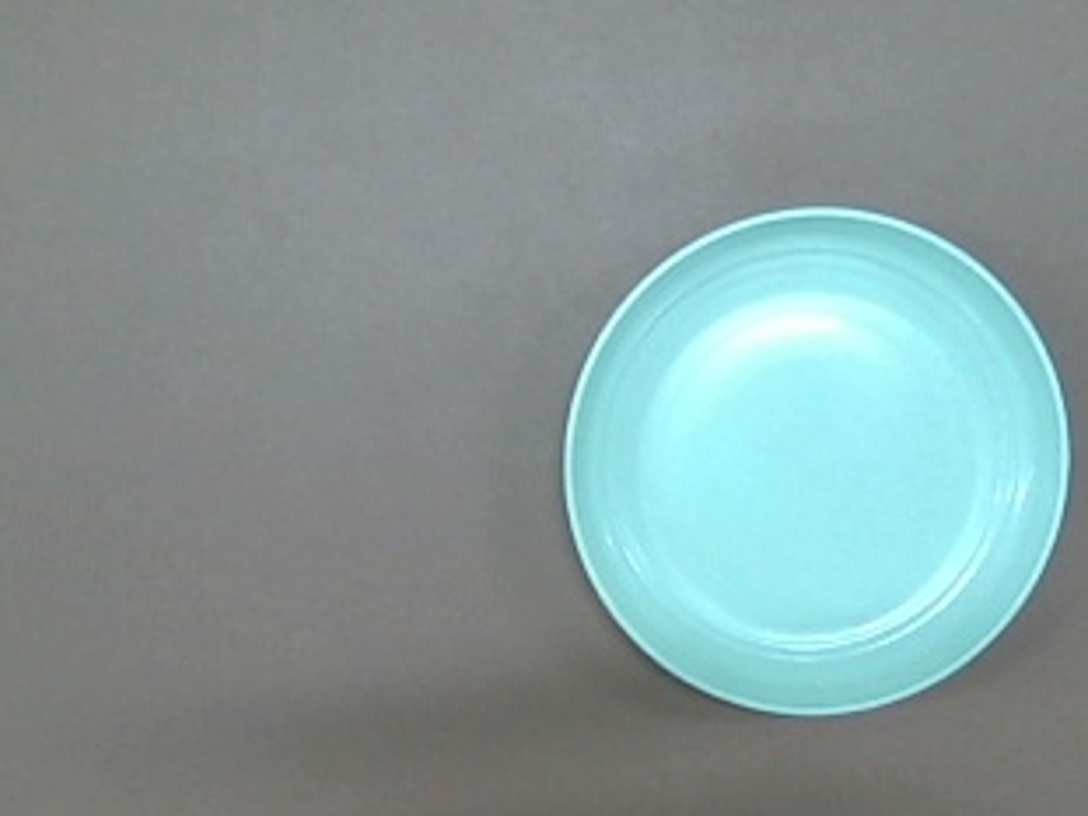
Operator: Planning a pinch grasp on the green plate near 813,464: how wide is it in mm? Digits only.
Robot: 197
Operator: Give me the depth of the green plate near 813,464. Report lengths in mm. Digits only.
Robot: 545
